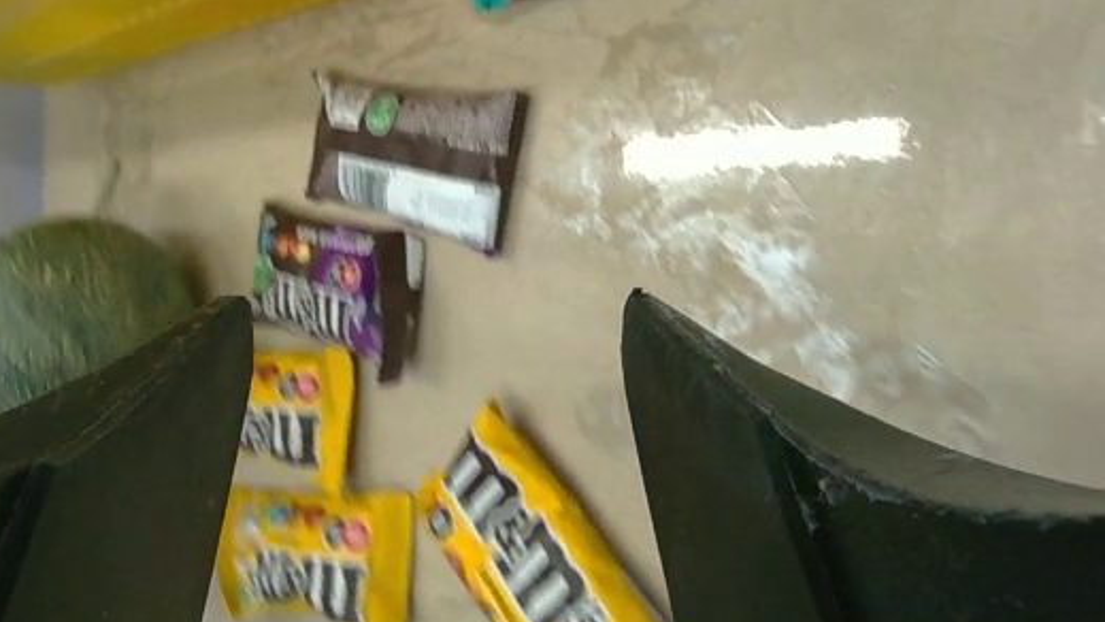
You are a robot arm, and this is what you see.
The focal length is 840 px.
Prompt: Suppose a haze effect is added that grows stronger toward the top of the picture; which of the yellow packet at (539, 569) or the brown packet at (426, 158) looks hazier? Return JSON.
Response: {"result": "the brown packet"}

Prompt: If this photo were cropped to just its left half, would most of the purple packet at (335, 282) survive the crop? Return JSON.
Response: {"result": "yes"}

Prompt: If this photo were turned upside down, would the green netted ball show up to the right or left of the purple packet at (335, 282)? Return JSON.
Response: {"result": "right"}

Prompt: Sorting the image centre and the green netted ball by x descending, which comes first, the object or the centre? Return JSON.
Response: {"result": "the centre"}

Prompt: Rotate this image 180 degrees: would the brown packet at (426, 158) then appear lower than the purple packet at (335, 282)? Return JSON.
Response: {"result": "yes"}

